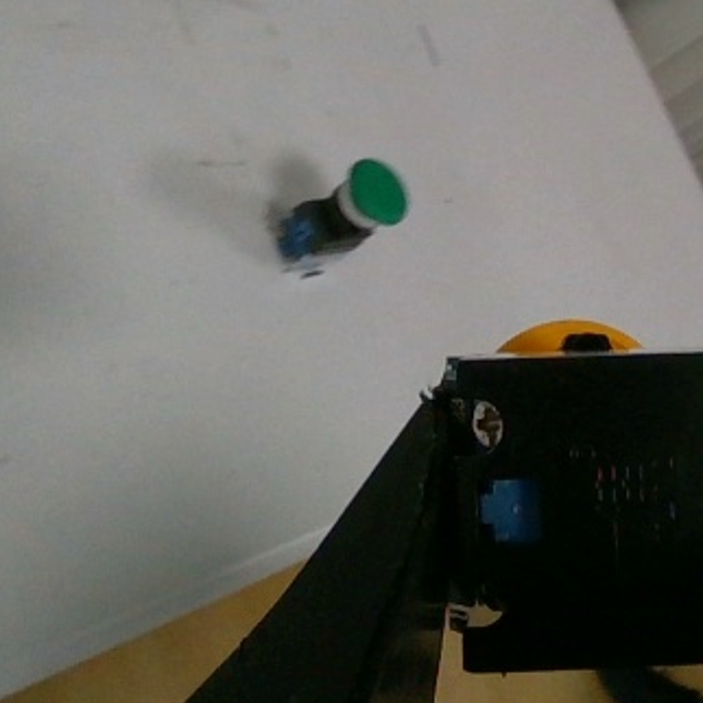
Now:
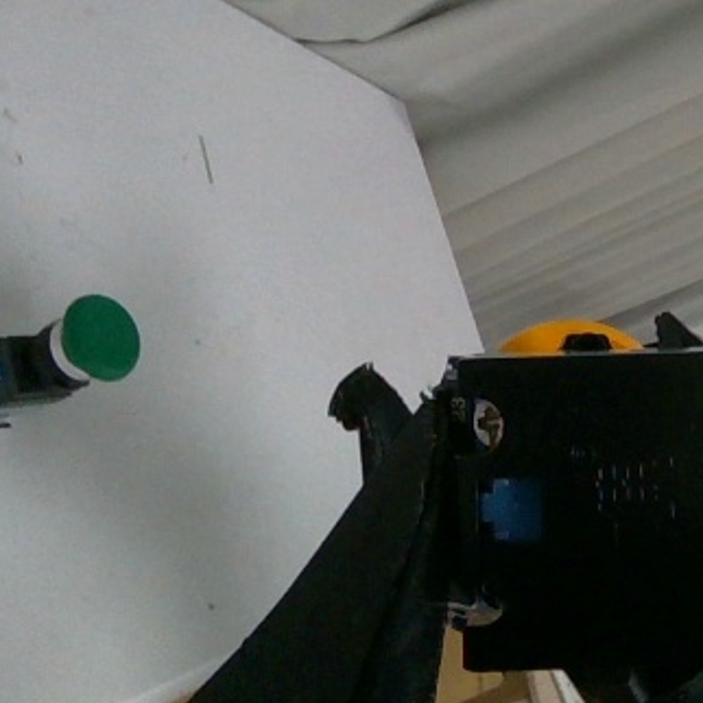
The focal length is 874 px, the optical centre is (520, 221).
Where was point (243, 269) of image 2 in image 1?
[476, 137]
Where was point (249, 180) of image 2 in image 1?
[469, 59]
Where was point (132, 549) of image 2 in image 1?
[427, 365]
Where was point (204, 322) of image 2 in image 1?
[451, 184]
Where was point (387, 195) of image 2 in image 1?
[593, 58]
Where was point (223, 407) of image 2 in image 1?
[479, 254]
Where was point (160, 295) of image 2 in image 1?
[413, 165]
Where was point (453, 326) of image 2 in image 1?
[672, 173]
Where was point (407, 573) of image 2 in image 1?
on the gripper
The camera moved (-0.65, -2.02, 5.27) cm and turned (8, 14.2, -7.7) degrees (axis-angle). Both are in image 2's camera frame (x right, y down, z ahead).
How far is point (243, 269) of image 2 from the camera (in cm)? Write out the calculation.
Same point in image 1: (476, 137)
Lens distortion: small
With the camera's turn undone = (476, 137) rotated by (-8, -14.2, 7.7) degrees = (256, 238)
Parallax in y = 238 − 269 = -31 px
Pixels from centre = 238 − 221 = 17 px
Depth = (focal length × move down − pixels from centre × move ahead) ÷ parallax = (874 × (-2.02) − 17 × 5.27) ÷ (-31) = (-1765.48 − 89.59) ÷ (-31) = -1855.07 ÷ (-31) = 59.8 cm
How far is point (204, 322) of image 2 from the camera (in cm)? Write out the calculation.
Same point in image 1: (451, 184)
Lens distortion: small
With the camera's turn undone = (451, 184) rotated by (-8, -14.2, 7.7) degrees = (221, 283)
Parallax in y = 283 − 322 = -39 px
Pixels from centre = 283 − 221 = 62 px
Depth = (focal length × move down − pixels from centre × move ahead) ÷ parallax = (874 × (-2.02) − 62 × 5.27) ÷ (-39) = (-1765.48 − 326.74) ÷ (-39) = -2092.22 ÷ (-39) = 53.6 cm
